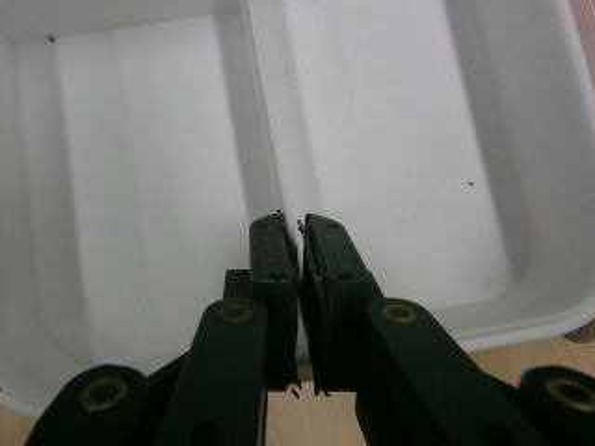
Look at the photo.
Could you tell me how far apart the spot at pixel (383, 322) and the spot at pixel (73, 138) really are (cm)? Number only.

17.4

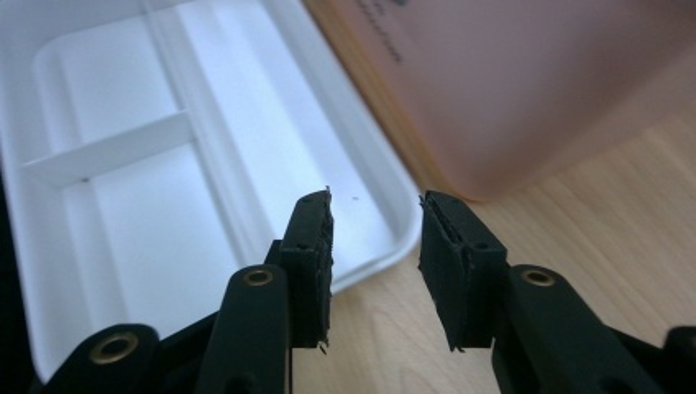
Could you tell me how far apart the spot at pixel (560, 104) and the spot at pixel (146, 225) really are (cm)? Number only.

18.4

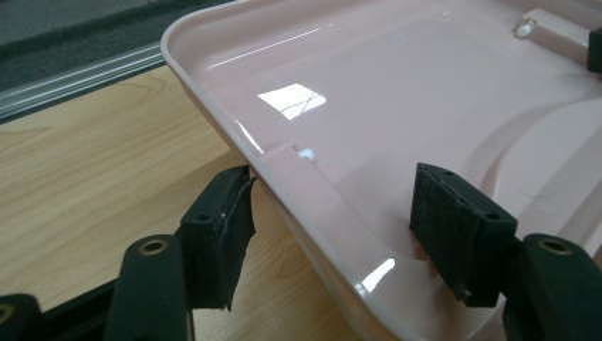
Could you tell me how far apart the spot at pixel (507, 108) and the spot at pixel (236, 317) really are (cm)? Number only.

18.7

